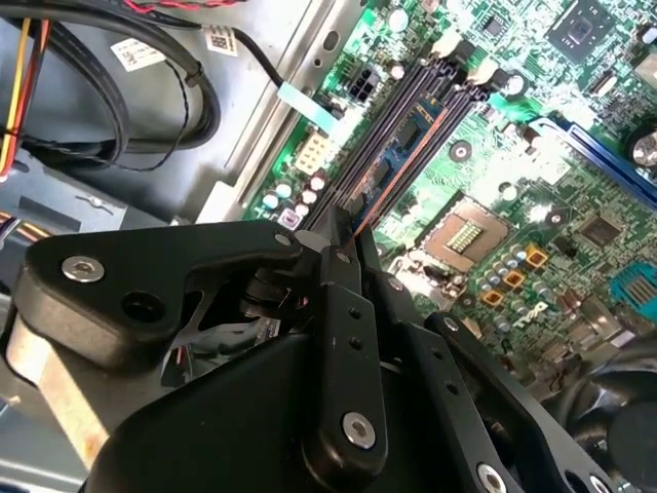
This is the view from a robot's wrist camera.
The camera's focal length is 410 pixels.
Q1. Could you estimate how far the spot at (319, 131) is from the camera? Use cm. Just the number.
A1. 19.6

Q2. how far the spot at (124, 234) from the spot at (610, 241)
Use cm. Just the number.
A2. 26.7

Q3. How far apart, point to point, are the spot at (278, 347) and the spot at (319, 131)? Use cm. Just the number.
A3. 13.8

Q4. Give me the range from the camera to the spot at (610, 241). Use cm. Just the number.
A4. 24.3

